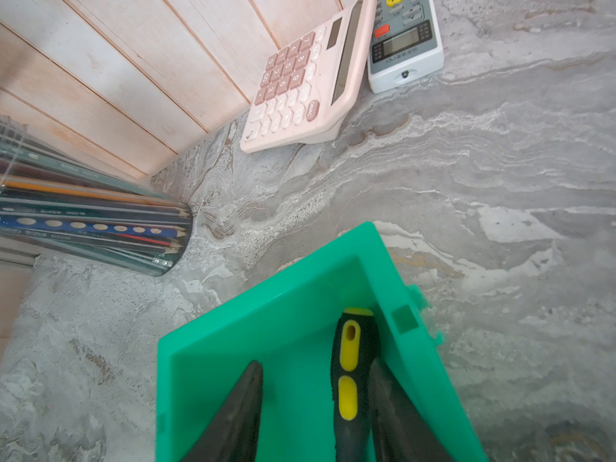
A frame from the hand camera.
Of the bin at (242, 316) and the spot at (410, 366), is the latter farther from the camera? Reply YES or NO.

NO

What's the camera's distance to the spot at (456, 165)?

16 cm

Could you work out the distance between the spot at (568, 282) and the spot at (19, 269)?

77 cm

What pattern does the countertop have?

Grey marble-like swirls and veins

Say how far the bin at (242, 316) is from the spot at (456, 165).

15 cm

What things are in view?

Green bin, black and yellow tool handle, pink calculator, grey remote-like device, cup of pencils, gripper fingers

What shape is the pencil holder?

The pencil holder is a cylinder.

